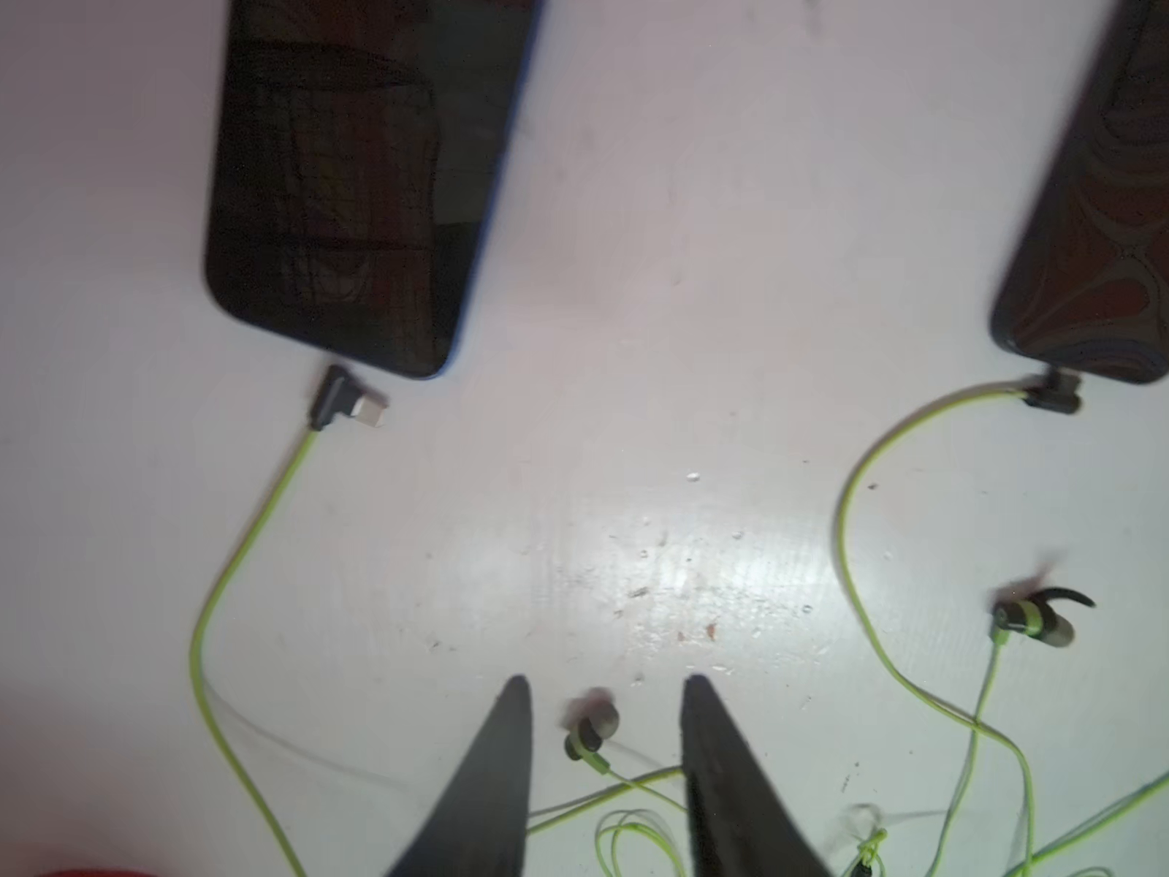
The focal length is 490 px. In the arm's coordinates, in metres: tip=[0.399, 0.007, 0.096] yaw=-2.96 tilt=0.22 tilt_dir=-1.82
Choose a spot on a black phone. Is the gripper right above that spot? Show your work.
Black phone: at (369, 96)
Spot straight below the gripper: (580, 516)
Gap right in the image ~ -0.052 m
Gap up in the image ~ 0.118 m
Image right, in the arm's axes = (cos(yaw), sin(yaw)) = (cos(-2.96), sin(-2.96)) = (-0.984, -0.181)
Image up, in the arm's axes = (-sin(yaw), cos(yaw)) = (0.181, -0.984)
Move = gap right * image right + gap up * image up = -0.052 * (-0.984, -0.181) + 0.118 * (0.181, -0.984) = (0.073, -0.107) m
Target = tip + move = (0.399, 0.007) + (0.073, -0.107) = (0.472, -0.100) m
Length of the move = sqrt(0.073**2 + (-0.107)**2) = 0.130 m
Lined up (within 0.02 m)? 0.130 >= 0.02, so no
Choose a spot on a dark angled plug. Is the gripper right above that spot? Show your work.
Dark angled plug: at (345, 397)
Spot straight below the gripper: (580, 516)
Gap right in the image ~ -0.072 m
Gap up in the image ~ 0.044 m
Image right, in the arm's axes = (cos(yaw), sin(yaw)) = (cos(-2.96), sin(-2.96)) = (-0.984, -0.181)
Image up, in the arm's axes = (-sin(yaw), cos(yaw)) = (0.181, -0.984)
Move = gap right * image right + gap up * image up = -0.072 * (-0.984, -0.181) + 0.044 * (0.181, -0.984) = (0.079, -0.030) m
Target = tip + move = (0.399, 0.007) + (0.079, -0.030) = (0.478, -0.023) m
Length of the move = sqrt(0.079**2 + (-0.030)**2) = 0.085 m
Lined up (within 0.02 m)? 0.085 >= 0.02, so no
